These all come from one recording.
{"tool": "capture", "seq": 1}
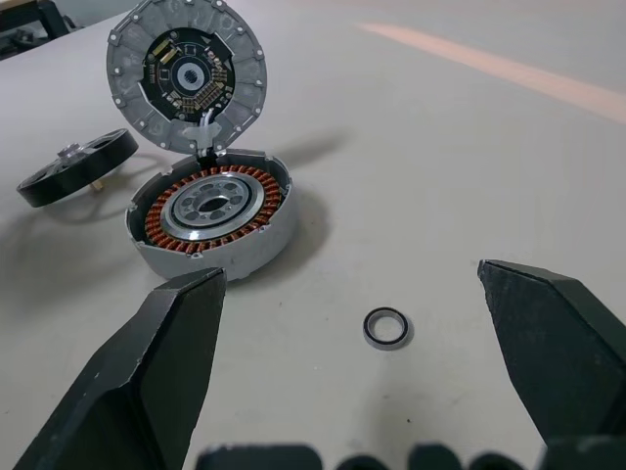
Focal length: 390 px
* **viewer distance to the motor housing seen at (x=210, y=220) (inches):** 8
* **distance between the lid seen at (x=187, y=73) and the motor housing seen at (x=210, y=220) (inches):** 4
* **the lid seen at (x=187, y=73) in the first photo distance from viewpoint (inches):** 9
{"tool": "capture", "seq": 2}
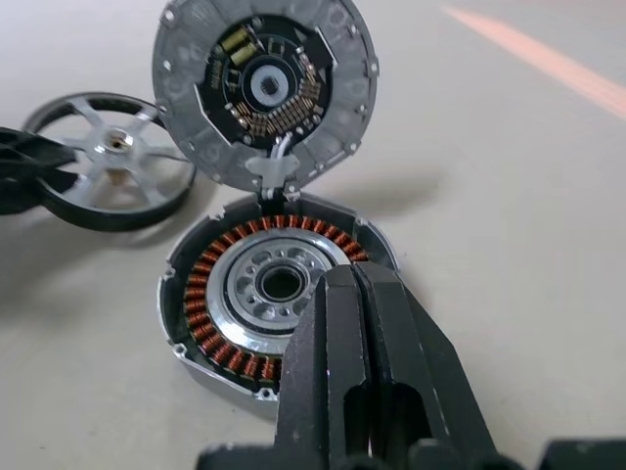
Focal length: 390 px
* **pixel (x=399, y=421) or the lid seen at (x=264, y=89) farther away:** lid seen at (x=264, y=89)
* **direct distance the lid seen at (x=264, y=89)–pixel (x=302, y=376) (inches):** 5
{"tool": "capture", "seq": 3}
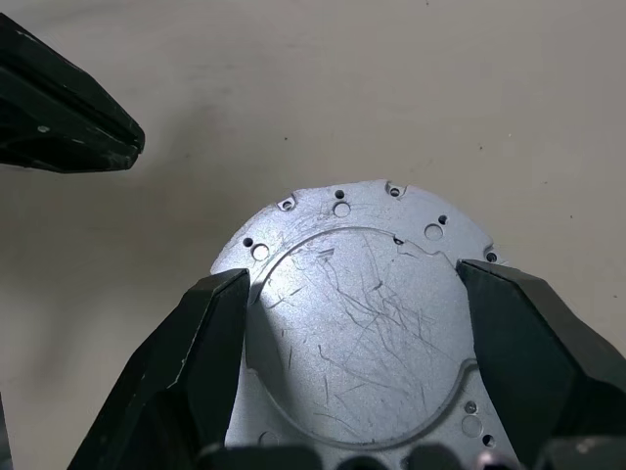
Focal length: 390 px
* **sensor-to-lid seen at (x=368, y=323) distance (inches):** 4
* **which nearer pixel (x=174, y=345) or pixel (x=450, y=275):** pixel (x=174, y=345)
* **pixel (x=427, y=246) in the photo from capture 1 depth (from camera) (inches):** 8
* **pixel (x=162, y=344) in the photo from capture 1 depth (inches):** 3
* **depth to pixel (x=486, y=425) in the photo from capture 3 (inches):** 3
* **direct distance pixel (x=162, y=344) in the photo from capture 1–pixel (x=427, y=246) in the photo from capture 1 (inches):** 6
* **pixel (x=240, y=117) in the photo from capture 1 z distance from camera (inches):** 10
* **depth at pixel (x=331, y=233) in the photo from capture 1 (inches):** 9
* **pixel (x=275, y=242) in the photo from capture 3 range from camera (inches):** 4
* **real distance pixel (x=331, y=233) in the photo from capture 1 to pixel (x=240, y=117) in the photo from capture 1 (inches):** 4
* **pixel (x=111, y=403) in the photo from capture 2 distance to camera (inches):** 6
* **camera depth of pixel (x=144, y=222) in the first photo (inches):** 9
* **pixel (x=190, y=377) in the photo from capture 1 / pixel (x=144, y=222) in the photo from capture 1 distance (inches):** 6
